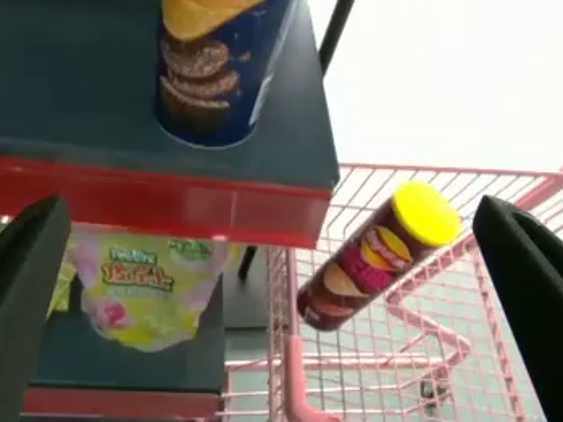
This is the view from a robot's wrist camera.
Want the plastic-wrapped yellow lid closer to the image centre? Push it from which side, right or left?
Right
Dragging the plastic-wrapped yellow lid to the left in the image: away from the centre or toward the centre?
Toward the centre
